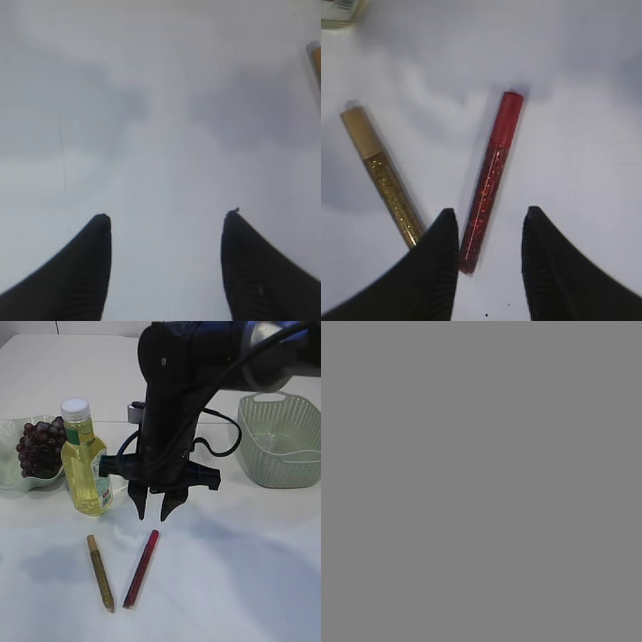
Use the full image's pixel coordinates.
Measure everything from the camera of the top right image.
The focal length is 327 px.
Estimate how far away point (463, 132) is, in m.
0.211
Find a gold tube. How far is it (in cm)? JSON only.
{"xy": [383, 175], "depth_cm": 21.6}
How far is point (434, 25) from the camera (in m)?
0.196
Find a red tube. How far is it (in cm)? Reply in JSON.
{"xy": [491, 178], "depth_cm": 20.4}
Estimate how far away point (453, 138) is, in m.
0.214
